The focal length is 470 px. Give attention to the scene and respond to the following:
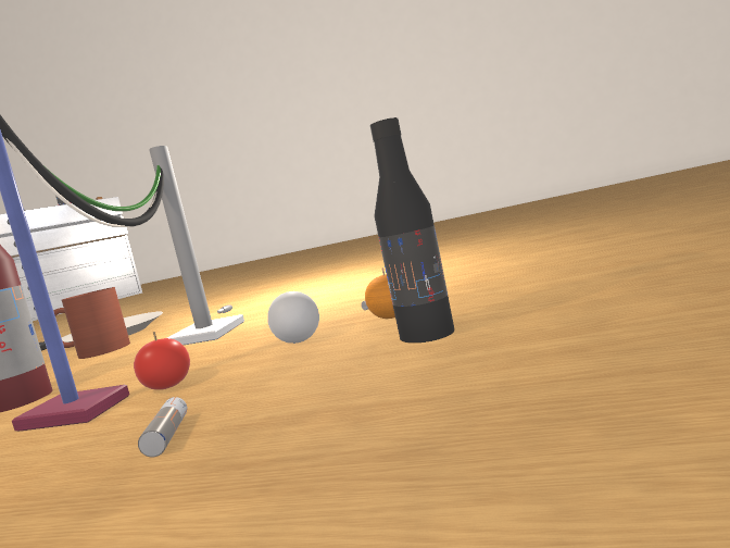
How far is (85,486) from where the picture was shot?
1.022 feet

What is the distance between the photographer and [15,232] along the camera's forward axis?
45.0 cm

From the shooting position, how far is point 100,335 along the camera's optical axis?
0.794m

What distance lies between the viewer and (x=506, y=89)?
8.732 ft

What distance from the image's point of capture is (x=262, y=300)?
105.1cm

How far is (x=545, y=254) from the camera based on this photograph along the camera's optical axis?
86.4 cm

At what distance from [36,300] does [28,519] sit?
0.835ft

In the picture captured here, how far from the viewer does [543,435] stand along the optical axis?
27.2 cm

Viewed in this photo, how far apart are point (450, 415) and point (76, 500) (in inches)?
10.03

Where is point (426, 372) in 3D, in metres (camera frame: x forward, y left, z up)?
(0.404, -0.051, -0.084)

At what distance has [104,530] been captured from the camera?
0.836 feet

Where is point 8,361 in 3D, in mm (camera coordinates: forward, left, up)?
(550, 449, -110)

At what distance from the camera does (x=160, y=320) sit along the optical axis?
1.088 meters

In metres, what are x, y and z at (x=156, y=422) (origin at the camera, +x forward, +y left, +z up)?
(0.350, 0.162, -0.115)

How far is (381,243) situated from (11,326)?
480 millimetres

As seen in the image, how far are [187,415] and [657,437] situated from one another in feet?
1.154
